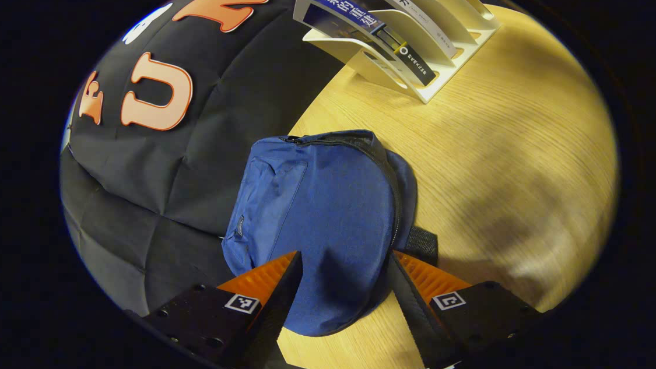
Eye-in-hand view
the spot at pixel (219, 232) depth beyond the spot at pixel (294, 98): 11.1 cm.
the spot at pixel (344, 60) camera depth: 30.6 cm.
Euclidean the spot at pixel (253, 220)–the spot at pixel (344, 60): 40.3 cm.
